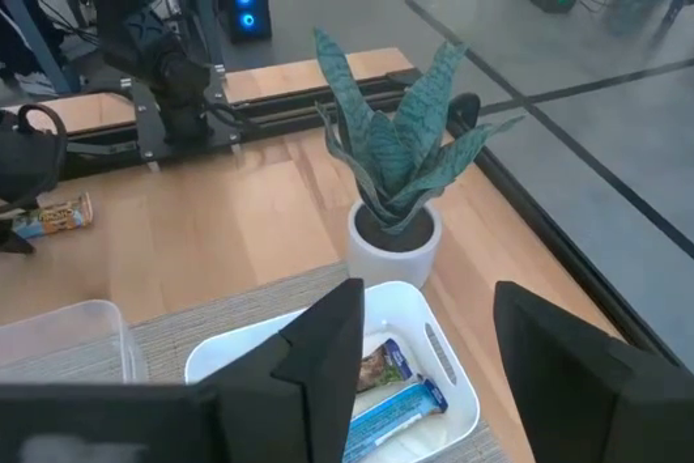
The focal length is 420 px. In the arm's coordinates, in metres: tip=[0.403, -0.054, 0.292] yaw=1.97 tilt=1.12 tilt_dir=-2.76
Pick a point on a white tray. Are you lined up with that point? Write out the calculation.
White tray: at (399, 319)
Where the gripper would land, going straight down: below the image
Offset right in the image ≈ 0.008 m
Offset up in the image ≈ 0.155 m
Image right, in the arm's axes = (cos(yaw), sin(yaw)) = (cos(1.97), sin(1.97)) = (-0.389, 0.921)
Image up, in the arm's axes = (-sin(yaw), cos(yaw)) = (-0.921, -0.389)
Move = offset right × image right + offset up × image up = 0.008 × (-0.389, 0.921) + 0.155 × (-0.921, -0.389) = (-0.146, -0.053) m
New position = tip + move = (0.403, -0.054) + (-0.146, -0.053) = (0.257, -0.107) m
Distance to move = √((-0.146)² + (-0.053)²) = 0.155 m
Lined up (within 0.02 m)? 0.155 ≥ 0.02, so no
